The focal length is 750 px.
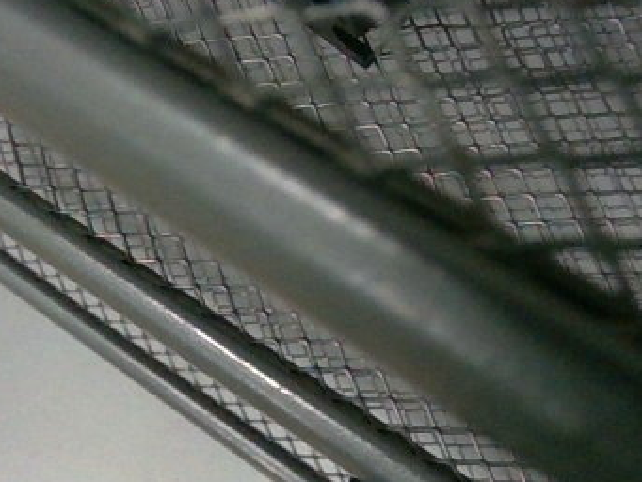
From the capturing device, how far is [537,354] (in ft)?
0.257

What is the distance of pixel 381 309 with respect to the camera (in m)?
0.080

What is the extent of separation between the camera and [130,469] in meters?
0.179

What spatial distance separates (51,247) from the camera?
3.70 inches

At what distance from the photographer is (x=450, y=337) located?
0.079 meters

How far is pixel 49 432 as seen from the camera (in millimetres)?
187

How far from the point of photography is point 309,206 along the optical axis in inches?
3.15

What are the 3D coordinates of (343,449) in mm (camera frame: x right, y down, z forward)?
(3, 25, 89)

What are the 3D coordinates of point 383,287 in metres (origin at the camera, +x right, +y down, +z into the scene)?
(0.007, 0.005, 0.080)

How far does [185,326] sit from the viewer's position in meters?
0.092

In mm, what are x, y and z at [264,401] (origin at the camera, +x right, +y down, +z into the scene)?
(-7, 20, 91)

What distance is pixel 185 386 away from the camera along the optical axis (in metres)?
0.127
